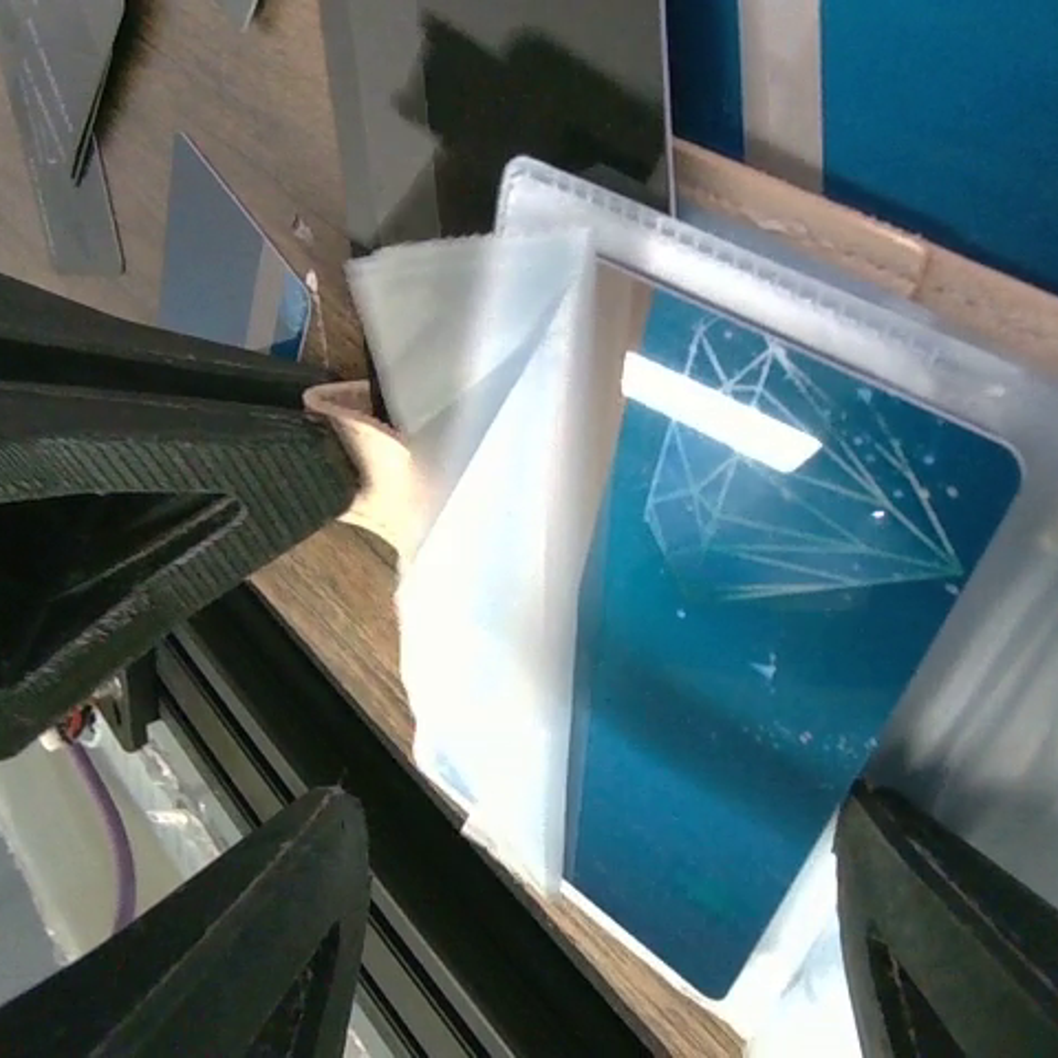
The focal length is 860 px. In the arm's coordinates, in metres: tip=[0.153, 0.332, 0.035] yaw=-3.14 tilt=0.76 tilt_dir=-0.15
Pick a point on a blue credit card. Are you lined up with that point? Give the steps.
Blue credit card: pixel (801, 519)
Spot straight below the gripper: (672, 790)
Error right in the picture ~ 0.015 m
Error up in the picture ~ 0.038 m
Picture right, in the arm's axes = (cos(yaw), sin(yaw)) = (cos(-3.14), sin(-3.14)) = (-1.000, -0.002)
Picture up, in the arm's axes = (-sin(yaw), cos(yaw)) = (0.002, -1.000)
Move = error right * picture right + error up * picture up = 0.015 * (-1.000, -0.002) + 0.038 * (0.002, -1.000) = (-0.015, -0.038) m
Goal = tip + move = (0.153, 0.332) + (-0.015, -0.038) = (0.138, 0.294) m
Length of the move = sqrt((-0.015)**2 + (-0.038)**2) = 0.041 m
Lined up (within 0.02 m)? 0.041 >= 0.02, so no
